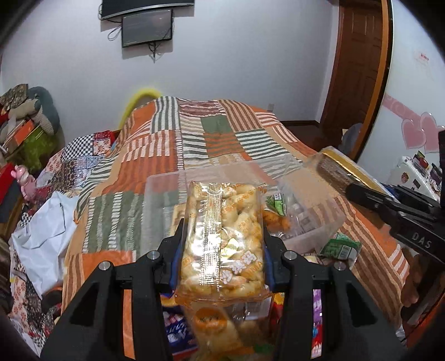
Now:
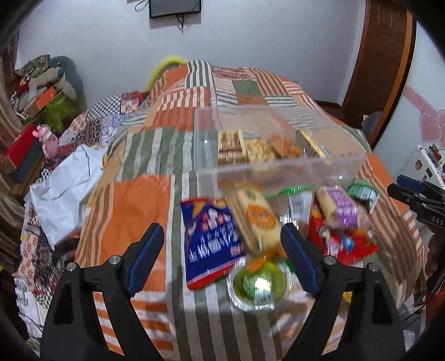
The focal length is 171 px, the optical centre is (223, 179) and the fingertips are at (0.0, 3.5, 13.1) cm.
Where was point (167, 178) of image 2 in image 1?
[128, 254]
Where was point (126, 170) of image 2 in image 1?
[91, 240]
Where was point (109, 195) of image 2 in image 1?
[79, 265]
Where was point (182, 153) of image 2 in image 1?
[140, 224]
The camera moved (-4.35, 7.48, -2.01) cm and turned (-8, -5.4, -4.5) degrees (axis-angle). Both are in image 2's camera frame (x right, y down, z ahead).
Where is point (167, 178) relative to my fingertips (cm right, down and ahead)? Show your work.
Same point in image 1: (128, 254)
Lens distortion: too large to triangulate
Depth ≈ 26.6 cm
Right of the camera ≈ -9.0 cm
Down from the camera ≈ -0.1 cm
Offset = (right, down, depth) - fingertips = (-9.0, -0.1, 26.6) - (0.0, 3.5, 13.1) = (-9.0, -3.6, 13.5) cm
If I closed now, would that point be between the fingertips? no
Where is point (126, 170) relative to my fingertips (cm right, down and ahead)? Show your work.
Same point in image 1: (91, 240)
Lens distortion: too large to triangulate
Depth ≈ 27.5 cm
Right of the camera ≈ -17.4 cm
Down from the camera ≈ -1.7 cm
Offset = (right, down, depth) - fingertips = (-17.4, -1.7, 27.5) - (0.0, 3.5, 13.1) = (-17.4, -5.2, 14.4) cm
If I closed now, would that point be between the fingertips? no
